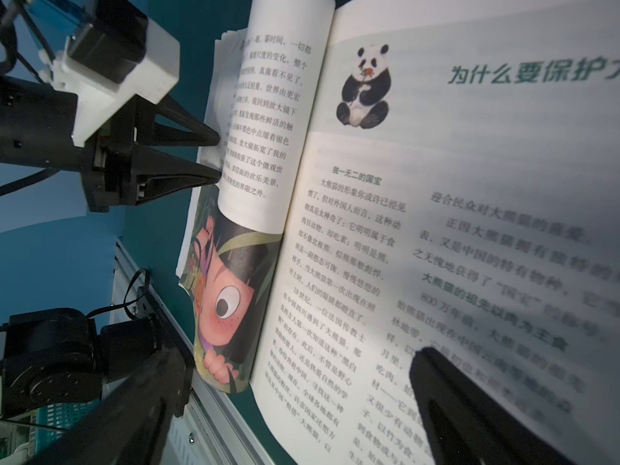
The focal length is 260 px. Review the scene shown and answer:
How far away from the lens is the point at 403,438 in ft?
0.439

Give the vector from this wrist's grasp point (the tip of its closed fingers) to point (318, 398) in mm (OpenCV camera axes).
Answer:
(12, 48, 69)

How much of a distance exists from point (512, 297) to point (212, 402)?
0.265m

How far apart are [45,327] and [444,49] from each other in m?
0.405

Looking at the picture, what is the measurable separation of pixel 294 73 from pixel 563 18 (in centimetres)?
11.8

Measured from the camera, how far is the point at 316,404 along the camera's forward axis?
0.551 ft

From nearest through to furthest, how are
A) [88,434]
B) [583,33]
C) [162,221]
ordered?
[88,434]
[583,33]
[162,221]

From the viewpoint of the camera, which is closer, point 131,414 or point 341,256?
point 131,414

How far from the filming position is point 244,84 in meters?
0.165

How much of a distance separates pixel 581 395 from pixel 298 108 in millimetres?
172

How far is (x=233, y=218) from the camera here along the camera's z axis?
6.95 inches

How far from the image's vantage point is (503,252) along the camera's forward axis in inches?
4.29

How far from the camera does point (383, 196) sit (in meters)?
0.139

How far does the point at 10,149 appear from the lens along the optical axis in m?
0.159

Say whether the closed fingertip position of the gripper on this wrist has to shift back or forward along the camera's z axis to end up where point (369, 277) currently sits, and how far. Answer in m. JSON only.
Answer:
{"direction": "forward", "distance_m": 0.048}

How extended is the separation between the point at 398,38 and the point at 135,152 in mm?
187

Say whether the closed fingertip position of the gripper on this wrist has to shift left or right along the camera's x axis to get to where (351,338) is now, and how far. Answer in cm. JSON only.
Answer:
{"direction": "right", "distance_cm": 3.0}

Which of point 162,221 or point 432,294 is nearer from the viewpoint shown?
point 432,294

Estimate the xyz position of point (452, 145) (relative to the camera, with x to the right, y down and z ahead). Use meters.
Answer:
(0.062, -0.036, 0.120)

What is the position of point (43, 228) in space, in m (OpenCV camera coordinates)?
(-0.510, -0.008, 0.457)

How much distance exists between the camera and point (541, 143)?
0.334 feet

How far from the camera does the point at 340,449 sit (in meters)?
0.156

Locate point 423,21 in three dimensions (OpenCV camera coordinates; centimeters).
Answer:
(5.4, -9.6, 12.7)

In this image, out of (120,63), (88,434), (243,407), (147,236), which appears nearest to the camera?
(88,434)

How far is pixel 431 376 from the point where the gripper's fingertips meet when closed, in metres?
0.046

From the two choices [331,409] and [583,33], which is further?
[331,409]

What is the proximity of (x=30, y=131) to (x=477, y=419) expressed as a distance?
0.868 feet
